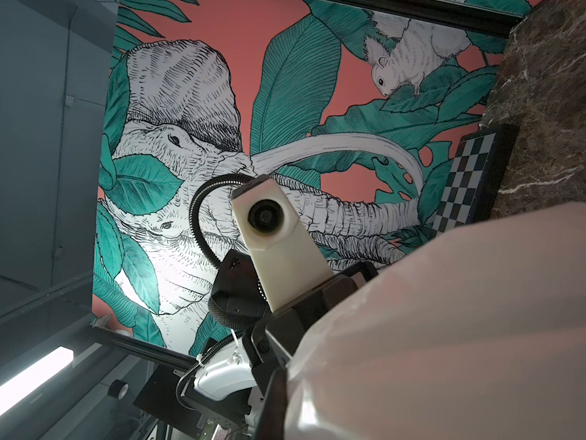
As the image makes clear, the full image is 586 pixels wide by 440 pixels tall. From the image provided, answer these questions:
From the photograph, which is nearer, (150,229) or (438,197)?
(438,197)

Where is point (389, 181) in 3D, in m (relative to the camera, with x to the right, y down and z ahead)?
(0.247, -0.091, 0.690)

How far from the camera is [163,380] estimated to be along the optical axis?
882 mm

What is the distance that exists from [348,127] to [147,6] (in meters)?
0.59

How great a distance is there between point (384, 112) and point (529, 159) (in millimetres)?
318

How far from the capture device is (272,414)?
68 mm

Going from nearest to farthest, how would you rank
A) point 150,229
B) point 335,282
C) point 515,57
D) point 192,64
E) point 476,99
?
point 335,282, point 515,57, point 476,99, point 192,64, point 150,229

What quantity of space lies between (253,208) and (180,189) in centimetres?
65.4

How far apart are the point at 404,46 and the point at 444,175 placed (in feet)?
1.00

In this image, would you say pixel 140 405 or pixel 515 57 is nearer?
pixel 515 57

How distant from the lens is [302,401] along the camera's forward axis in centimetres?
7.2

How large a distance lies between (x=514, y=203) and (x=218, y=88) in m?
0.68

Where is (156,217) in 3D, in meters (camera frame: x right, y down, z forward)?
(-0.392, -0.008, 0.759)

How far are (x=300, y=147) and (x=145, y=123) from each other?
1.406 feet

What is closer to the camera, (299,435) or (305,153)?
(299,435)

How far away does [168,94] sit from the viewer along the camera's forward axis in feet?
2.32

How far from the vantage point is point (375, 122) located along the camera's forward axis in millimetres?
671

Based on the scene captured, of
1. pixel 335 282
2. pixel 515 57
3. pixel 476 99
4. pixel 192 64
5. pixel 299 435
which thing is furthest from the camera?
pixel 192 64

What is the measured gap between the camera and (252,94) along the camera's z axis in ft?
2.25

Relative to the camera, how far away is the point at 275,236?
0.17 metres

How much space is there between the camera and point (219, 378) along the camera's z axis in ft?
1.36

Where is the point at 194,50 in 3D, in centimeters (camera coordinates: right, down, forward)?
(-25.6, -40.7, 68.5)

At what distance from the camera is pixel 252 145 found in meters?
0.70
